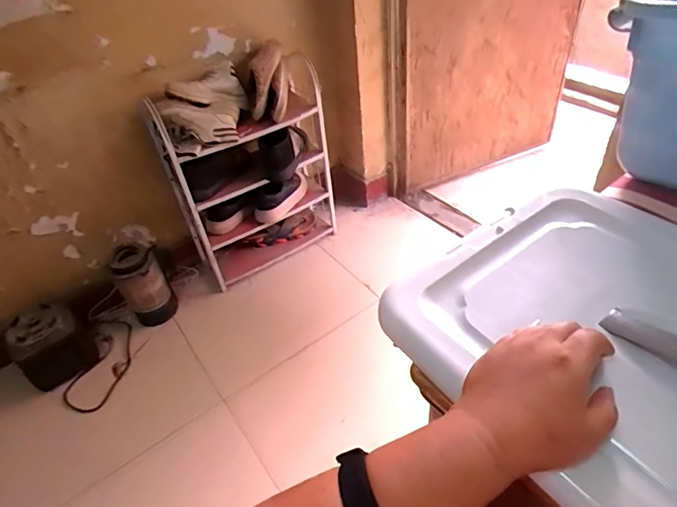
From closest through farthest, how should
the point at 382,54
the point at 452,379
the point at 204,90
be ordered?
the point at 452,379 → the point at 204,90 → the point at 382,54

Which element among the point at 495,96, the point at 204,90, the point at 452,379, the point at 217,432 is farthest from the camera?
the point at 495,96

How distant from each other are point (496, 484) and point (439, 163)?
1.706 m

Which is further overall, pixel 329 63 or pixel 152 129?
pixel 329 63

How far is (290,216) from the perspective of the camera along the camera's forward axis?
160.4cm

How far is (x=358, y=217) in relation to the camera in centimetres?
177.3

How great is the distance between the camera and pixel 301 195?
1.612 m

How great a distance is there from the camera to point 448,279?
466mm

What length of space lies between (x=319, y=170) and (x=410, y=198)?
43.9 cm

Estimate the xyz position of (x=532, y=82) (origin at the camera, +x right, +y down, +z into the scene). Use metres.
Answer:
(0.792, -0.697, 1.818)

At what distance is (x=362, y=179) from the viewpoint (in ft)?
5.895

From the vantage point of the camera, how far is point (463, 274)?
1.541 feet

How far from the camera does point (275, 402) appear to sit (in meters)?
1.257

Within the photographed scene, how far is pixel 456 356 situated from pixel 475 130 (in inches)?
64.93

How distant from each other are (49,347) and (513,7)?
6.173 ft

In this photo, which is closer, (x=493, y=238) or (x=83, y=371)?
(x=493, y=238)

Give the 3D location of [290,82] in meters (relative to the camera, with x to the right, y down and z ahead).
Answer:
(-0.155, -0.557, 1.448)

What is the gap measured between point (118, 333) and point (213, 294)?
30.9 cm

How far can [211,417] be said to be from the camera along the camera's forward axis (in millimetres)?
1195

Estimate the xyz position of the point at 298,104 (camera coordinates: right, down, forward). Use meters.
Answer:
(-0.127, -0.470, 1.405)

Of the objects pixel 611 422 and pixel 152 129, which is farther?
pixel 152 129

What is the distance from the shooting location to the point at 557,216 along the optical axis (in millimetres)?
512

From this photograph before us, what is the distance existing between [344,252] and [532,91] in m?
1.032
